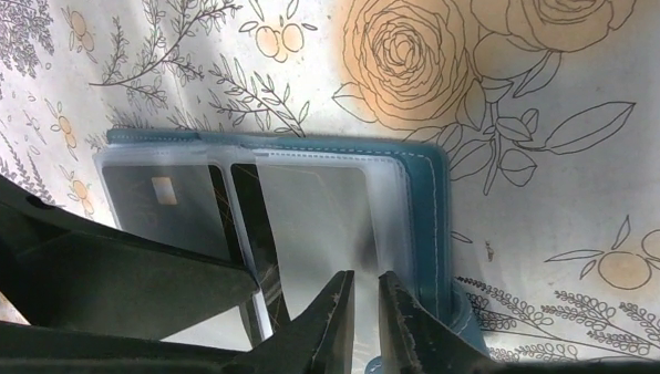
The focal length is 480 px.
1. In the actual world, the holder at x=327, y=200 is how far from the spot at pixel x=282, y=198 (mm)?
17 millimeters
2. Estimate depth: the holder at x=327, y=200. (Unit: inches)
6.0 inches
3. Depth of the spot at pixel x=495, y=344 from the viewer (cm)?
14.0 centimeters
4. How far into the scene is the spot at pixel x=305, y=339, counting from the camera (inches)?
3.5 inches
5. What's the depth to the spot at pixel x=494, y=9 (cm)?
10.9 centimeters
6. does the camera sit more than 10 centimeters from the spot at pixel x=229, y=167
yes
